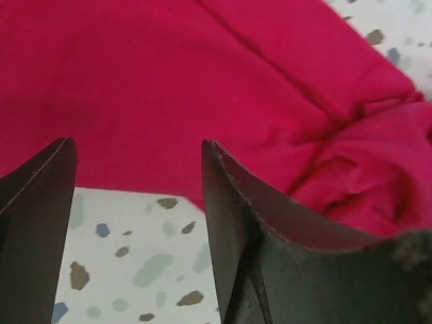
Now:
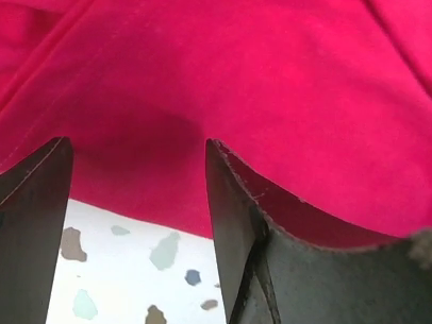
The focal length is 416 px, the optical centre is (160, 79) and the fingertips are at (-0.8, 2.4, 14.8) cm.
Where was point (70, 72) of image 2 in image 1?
out of view
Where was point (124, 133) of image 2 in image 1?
[13, 113]
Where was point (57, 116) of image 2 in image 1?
out of view
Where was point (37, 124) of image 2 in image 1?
out of view
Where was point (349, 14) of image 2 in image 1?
out of view
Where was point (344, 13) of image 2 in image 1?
out of view
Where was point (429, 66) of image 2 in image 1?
[239, 25]
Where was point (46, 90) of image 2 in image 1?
out of view
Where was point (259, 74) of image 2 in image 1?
[112, 49]
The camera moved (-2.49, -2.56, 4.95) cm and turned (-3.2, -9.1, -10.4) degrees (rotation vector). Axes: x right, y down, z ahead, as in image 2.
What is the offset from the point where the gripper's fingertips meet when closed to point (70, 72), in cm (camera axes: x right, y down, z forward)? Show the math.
Same point in image 1: out of view, so can't triangulate
Depth ≈ 14.4 cm
Right of the camera = (x - centre x) * depth / focal length = (70 - 160) * 14.4 / 416 = -3.1 cm
Down from the camera = (y - centre y) * depth / focal length = (72 - 79) * 14.4 / 416 = -0.2 cm
From the fingertips = (right, down, depth) - fingertips = (-3.1, -0.2, 14.4) - (-0.8, 2.4, 14.8) = (-2.3, -2.6, -0.4) cm
Would the fingertips close on that exact spot? no
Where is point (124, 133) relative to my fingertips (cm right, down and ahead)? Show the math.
Same point in image 1: (13, 113)
Lens distortion: small
With the camera's turn undone = (13, 113) rotated by (3.2, 9.1, 10.4) degrees = (82, 69)
Shift in y = 69 - 133 = -64 px
Pixels from centre = 69 - 79 = -10 px
Depth = (focal length * move down - pixels from centre * move ahead) / shift = (416 * (-2.56) - (-10) * 4.95) / (-64) = (-1064.96 - (-49.5)) / (-64) = -1015.46 / (-64) = 15.9 cm
Right of the camera = (x - centre x) * depth / focal length = (124 - 160) * 15.9 / 416 = -1.4 cm
Down from the camera = (y - centre y) * depth / focal length = (133 - 79) * 15.9 / 416 = 2.1 cm
From the fingertips = (right, down, depth) - fingertips = (-1.4, 2.1, 15.9) - (-0.8, 2.4, 14.8) = (-0.6, -0.3, 1.1) cm
Would the fingertips close on that exact spot? maybe
